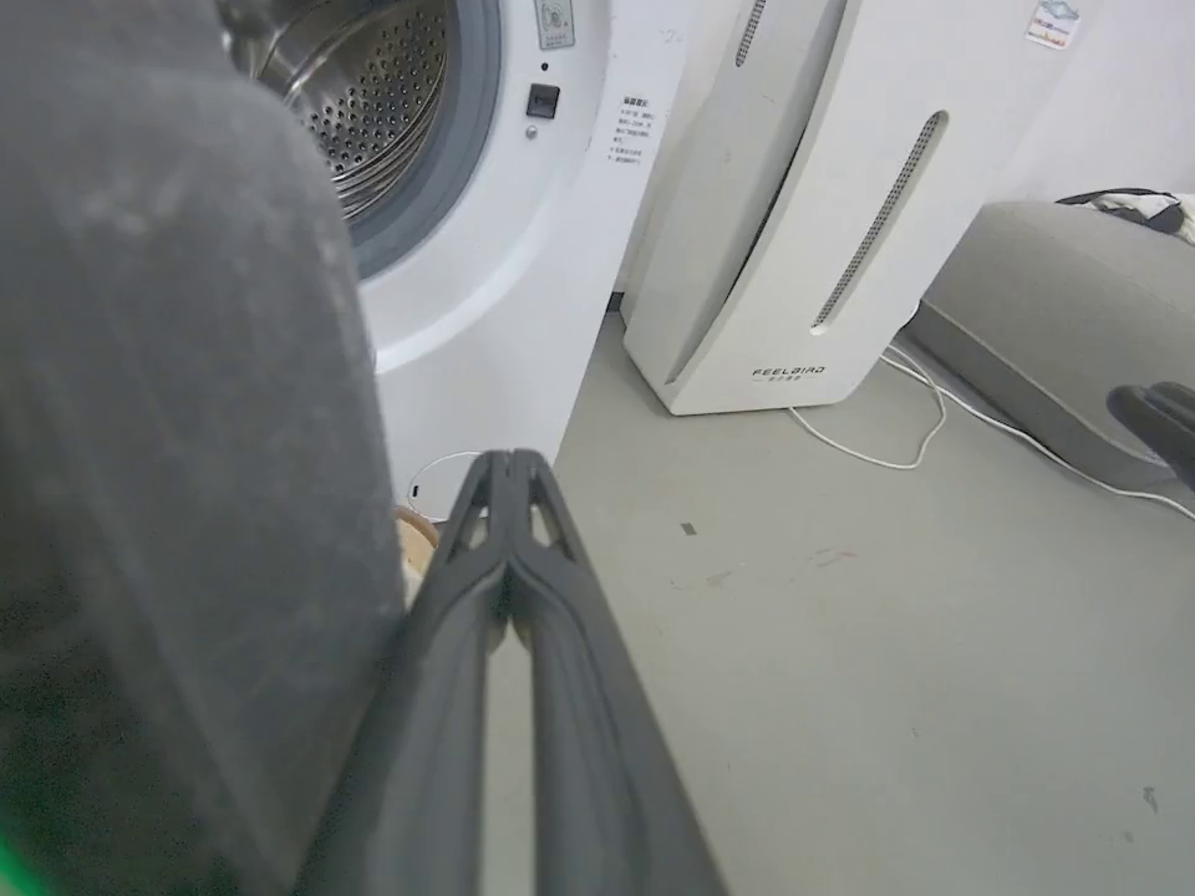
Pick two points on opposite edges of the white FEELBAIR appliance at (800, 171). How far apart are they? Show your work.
Real size: about 41.4 cm
Endpoints: (696, 120), (952, 247)
Apparent size = sqrt((952 - 696)^2 + (247 - 120)^2) = 286 px
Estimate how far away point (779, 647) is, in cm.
70.3
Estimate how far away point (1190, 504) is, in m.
1.06
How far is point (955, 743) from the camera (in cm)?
63.5
